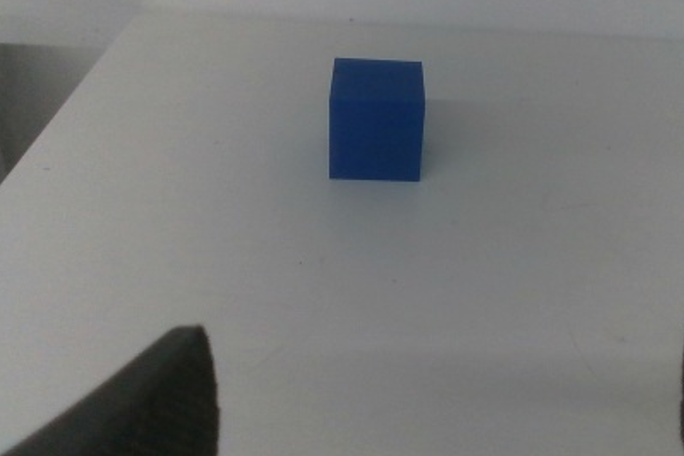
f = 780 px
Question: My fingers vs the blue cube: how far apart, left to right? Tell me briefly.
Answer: About 3.2 cm to the left, I think.

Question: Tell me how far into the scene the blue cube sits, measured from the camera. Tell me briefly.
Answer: I'd say 41.5 cm.

